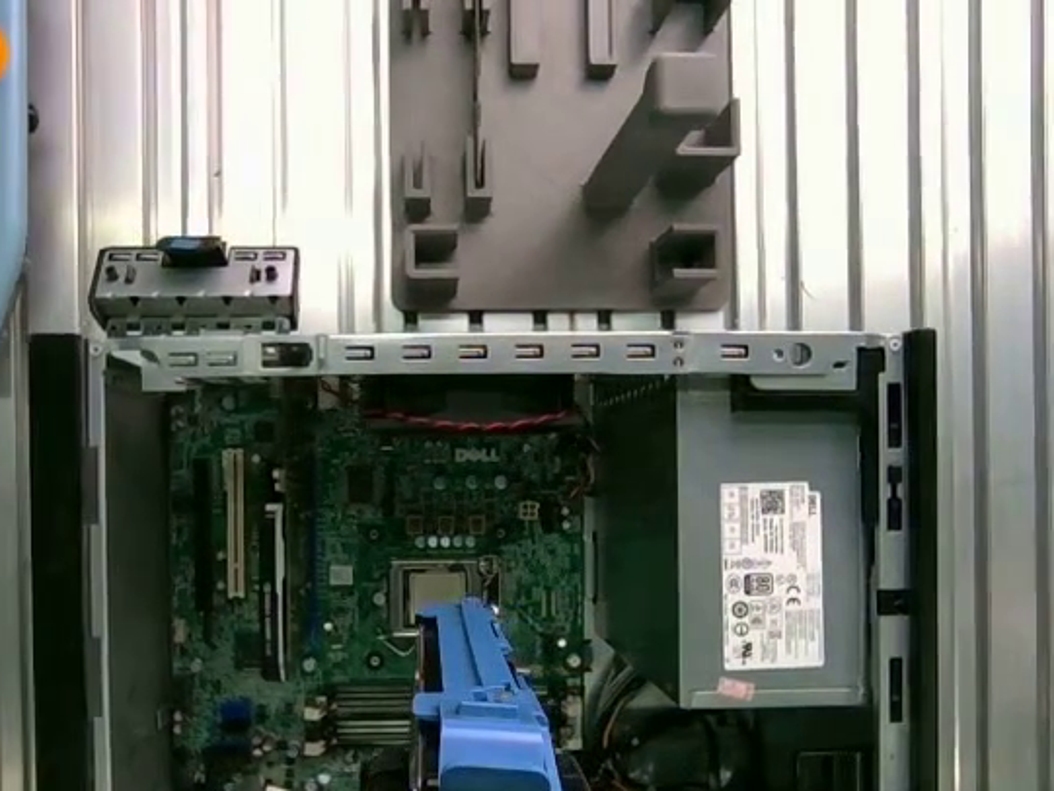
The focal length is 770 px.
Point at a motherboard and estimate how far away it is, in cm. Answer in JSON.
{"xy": [334, 515], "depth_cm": 45.4}
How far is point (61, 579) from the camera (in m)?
0.296
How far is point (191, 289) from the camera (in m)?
0.334
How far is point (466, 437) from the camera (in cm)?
45.6
